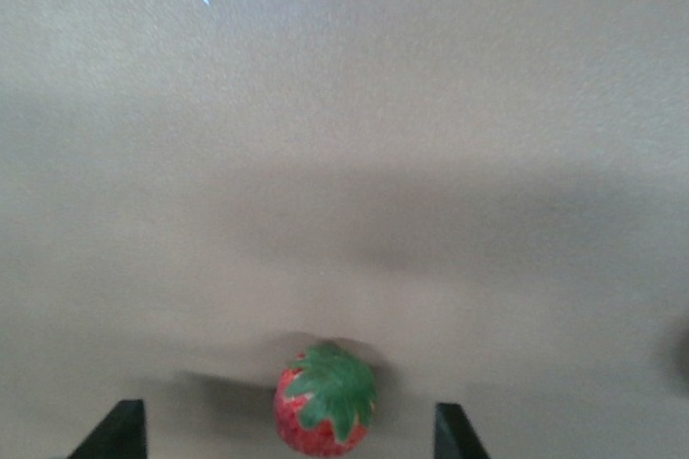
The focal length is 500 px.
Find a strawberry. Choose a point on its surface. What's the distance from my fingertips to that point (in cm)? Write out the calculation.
Where the fingertips would meet: at (295, 415), depth ~ 16.4 cm
Strawberry: at (323, 400), depth ~ 14.2 cm
Forward = object depth - fingertip depth = 14.2 - 16.4 = -2.2 cm
Right of the fingertips ~ 0.9 cm
Down from the fingertips ~ -1.2 cm
Total distance = sqrt(forward**2 + right**2 + down**2) = sqrt((-2.2)**2 + 0.9**2 + (-1.2)**2) = 2.7 cm
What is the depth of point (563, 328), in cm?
16.0
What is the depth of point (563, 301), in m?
0.158
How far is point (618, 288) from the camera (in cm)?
15.6
